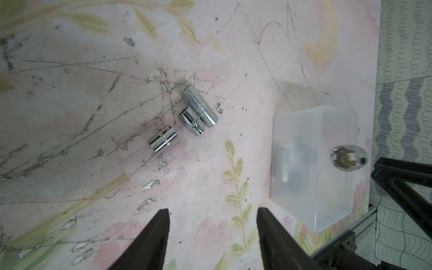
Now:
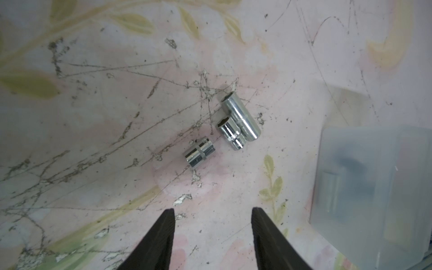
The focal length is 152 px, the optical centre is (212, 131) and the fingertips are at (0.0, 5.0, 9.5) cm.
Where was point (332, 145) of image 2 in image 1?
[282, 128]
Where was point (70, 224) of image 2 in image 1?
[32, 218]
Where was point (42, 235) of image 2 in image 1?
[1, 232]
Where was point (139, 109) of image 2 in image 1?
[101, 102]
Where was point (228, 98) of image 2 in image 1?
[185, 90]
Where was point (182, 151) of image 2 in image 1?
[147, 140]
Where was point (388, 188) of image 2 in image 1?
[318, 157]
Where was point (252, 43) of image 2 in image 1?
[206, 43]
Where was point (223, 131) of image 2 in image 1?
[185, 120]
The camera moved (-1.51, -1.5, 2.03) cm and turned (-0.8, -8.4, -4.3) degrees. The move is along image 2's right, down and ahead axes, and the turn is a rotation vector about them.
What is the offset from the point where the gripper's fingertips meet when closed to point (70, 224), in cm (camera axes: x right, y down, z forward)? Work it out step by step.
Same point in image 1: (32, 218)
Lens distortion: small
With the camera's turn undone = (32, 218) rotated by (0.8, 8.4, 4.3) degrees = (74, 192)
Disparity in y = 192 - 224 = -32 px
Pixels from centre = 192 - 131 = 61 px
Depth = (focal length * move down - pixels from centre * move ahead) / disparity = (152 * (-1.5) - 61 * 2.03) / (-32) = (-228 - 123.83) / (-32) = -351.83 / (-32) = 11.0 cm
Right of the camera ≈ -10.4 cm
Down from the camera ≈ 6.3 cm
Offset = (right, down, depth) - fingertips = (-10.4, 6.3, 11.0) - (0.0, 5.0, 9.5) = (-10.4, 1.3, 1.5) cm
Between the fingers? no
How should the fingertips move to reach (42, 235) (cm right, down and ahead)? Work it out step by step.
Same point in image 1: (1, 232)
Lens distortion: small
With the camera's turn undone = (1, 232) rotated by (0.8, 8.4, 4.3) degrees = (51, 200)
Disparity in y = 200 - 235 = -35 px
Pixels from centre = 200 - 131 = 69 px
Depth = (focal length * move down - pixels from centre * move ahead) / disparity = (152 * (-1.5) - 69 * 2.03) / (-35) = (-228 - 140.07) / (-35) = -368.07 / (-35) = 10.5 cm
Right of the camera ≈ -11.9 cm
Down from the camera ≈ 6.8 cm
Offset = (right, down, depth) - fingertips = (-11.9, 6.8, 10.5) - (0.0, 5.0, 9.5) = (-11.9, 1.8, 1.0) cm
Between the fingers? no
